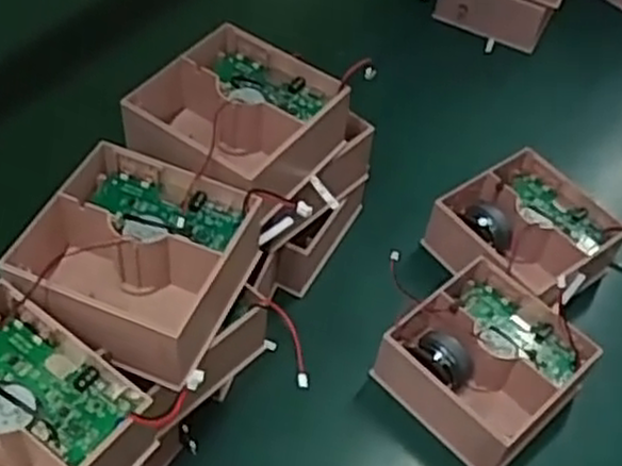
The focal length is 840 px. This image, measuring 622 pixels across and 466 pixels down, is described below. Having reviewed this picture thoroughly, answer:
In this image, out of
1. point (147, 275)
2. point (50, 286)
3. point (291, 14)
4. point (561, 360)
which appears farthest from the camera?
point (291, 14)

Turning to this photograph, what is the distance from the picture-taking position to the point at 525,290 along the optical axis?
1.820 ft

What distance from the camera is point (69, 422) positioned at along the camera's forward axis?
1.226 ft

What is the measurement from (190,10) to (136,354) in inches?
19.56

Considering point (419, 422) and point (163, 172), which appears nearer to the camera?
point (163, 172)

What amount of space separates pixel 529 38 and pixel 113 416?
1.870ft

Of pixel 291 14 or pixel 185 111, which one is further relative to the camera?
pixel 291 14

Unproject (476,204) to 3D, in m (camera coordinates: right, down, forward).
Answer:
(0.119, -0.020, 0.604)

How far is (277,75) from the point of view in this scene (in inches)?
21.12

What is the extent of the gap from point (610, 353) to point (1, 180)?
22.42 inches

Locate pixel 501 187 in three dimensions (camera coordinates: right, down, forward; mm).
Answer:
(138, -33, 610)

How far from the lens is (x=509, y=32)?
787 mm

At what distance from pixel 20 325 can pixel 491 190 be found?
1.154 ft

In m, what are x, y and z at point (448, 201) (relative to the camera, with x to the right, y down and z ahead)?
(0.099, -0.023, 0.604)

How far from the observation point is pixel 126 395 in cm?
38.4

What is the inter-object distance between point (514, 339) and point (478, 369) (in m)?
0.031

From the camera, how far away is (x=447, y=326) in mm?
531

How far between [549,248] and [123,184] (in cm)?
30.5

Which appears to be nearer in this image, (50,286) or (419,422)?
(50,286)

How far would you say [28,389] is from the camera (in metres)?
0.377

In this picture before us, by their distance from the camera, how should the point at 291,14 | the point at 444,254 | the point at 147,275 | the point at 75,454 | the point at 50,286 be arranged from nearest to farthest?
the point at 75,454 → the point at 50,286 → the point at 147,275 → the point at 444,254 → the point at 291,14

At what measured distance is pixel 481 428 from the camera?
1.627 feet

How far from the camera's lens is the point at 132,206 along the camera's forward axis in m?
0.457
